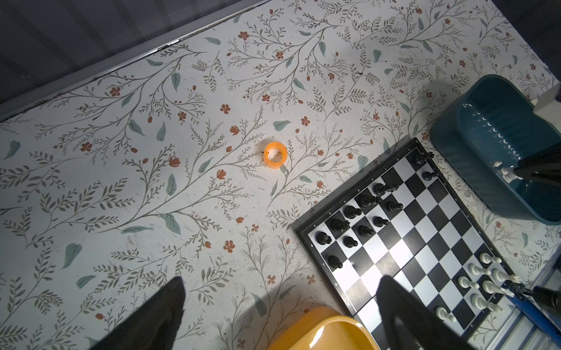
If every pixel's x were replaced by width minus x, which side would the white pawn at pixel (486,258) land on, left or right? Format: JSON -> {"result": "left"}
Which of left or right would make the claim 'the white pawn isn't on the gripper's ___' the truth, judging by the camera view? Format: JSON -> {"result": "left"}
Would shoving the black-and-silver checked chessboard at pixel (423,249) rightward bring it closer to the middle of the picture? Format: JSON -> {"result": "no"}
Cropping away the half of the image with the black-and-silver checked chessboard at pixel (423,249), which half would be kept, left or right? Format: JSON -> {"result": "left"}
